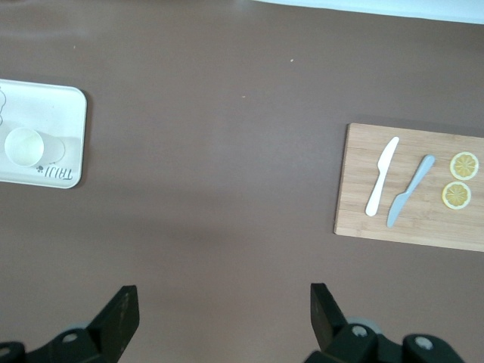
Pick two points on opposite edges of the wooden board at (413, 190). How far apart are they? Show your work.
Actual size ~ 23.6 cm
Opposite edges: (408, 242), (421, 131)
Size in pixels = sqrt((421 - 408)**2 + (242 - 131)**2) = 112 px
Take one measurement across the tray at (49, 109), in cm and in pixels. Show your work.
Actual size ~ 22.0 cm
Opposite edges: (36, 184), (44, 84)
Size in pixels = sqrt((44 - 36)**2 + (184 - 84)**2) = 100 px
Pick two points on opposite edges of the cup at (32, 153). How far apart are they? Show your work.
Actual size ~ 7.4 cm
Opposite edges: (28, 167), (39, 131)
Size in pixels = sqrt((39 - 28)**2 + (167 - 131)**2) = 38 px
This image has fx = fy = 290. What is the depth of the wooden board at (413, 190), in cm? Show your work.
Distance = focal length * actual size / size in pixels = 290 * 23.6 / 112 = 61.1 cm
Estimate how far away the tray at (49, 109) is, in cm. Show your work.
Distance = focal length * actual size / size in pixels = 290 * 22.0 / 100 = 63.8 cm
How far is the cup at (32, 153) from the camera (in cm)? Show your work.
Distance = focal length * actual size / size in pixels = 290 * 7.4 / 38 = 56.5 cm
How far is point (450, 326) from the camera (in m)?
0.64
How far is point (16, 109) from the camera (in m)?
0.64
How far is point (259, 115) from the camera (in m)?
0.63
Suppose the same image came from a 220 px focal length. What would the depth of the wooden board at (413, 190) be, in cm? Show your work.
Distance = focal length * actual size / size in pixels = 220 * 23.6 / 112 = 46.4 cm
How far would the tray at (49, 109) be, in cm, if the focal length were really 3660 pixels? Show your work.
Distance = focal length * actual size / size in pixels = 3660 * 22.0 / 100 = 805.2 cm
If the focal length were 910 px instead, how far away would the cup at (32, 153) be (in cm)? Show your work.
Distance = focal length * actual size / size in pixels = 910 * 7.4 / 38 = 177.2 cm
